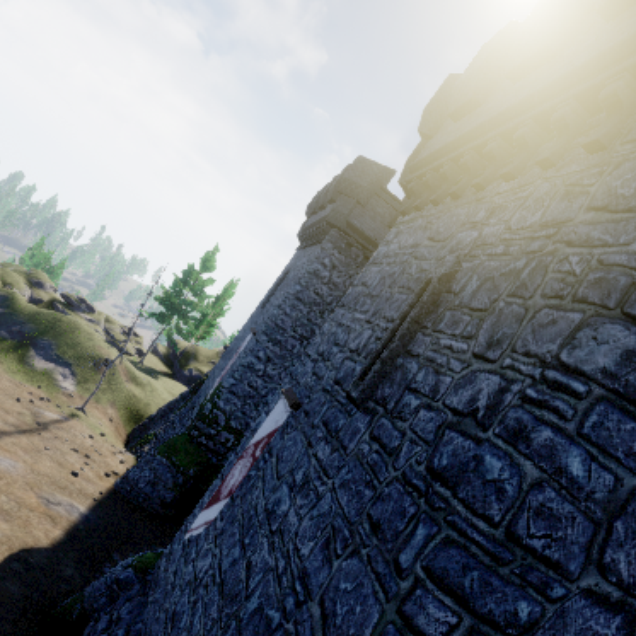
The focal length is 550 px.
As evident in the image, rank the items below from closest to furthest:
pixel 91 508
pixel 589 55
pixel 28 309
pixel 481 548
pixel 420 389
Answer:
pixel 481 548
pixel 420 389
pixel 589 55
pixel 91 508
pixel 28 309

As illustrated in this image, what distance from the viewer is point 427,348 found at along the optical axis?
23.5ft

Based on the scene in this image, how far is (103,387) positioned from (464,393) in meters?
30.7

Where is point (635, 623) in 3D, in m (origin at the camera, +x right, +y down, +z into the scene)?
(2.72, 2.61, 4.49)

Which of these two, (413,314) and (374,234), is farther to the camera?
(374,234)

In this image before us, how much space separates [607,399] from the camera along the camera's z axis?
14.1 ft

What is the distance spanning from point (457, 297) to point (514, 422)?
2.98m

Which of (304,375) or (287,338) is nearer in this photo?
(304,375)

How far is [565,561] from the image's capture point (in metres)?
4.33

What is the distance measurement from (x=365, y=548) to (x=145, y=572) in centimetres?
957

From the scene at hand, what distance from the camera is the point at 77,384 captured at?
31.2 meters

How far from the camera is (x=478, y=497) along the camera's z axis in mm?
4472

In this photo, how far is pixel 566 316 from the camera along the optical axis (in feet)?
16.0

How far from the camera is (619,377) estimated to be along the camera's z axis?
4.32 meters

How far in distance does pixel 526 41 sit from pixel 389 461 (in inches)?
297

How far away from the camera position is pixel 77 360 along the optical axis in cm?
3285

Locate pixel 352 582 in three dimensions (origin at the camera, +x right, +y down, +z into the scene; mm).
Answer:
(346, 2577, 5257)

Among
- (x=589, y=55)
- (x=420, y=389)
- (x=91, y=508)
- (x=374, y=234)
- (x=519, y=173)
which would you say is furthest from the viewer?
(x=374, y=234)

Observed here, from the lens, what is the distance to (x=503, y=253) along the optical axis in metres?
6.92

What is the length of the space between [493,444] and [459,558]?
99 cm

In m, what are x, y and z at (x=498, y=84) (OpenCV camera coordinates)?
(3.69, -4.72, 10.97)

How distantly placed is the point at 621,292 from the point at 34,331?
3556 centimetres

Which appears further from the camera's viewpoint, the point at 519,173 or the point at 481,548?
the point at 519,173
